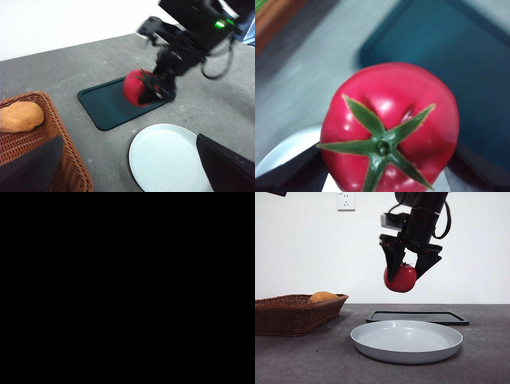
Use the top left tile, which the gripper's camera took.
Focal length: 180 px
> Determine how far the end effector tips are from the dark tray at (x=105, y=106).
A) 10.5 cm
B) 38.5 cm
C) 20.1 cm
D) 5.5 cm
B)
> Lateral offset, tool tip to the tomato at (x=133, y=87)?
Right by 0.5 cm
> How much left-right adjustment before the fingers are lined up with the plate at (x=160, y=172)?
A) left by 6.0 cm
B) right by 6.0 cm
B)
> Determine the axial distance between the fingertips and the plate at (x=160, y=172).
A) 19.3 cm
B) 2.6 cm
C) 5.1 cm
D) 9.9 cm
A)
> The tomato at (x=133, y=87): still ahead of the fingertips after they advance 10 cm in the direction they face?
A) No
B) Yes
B)
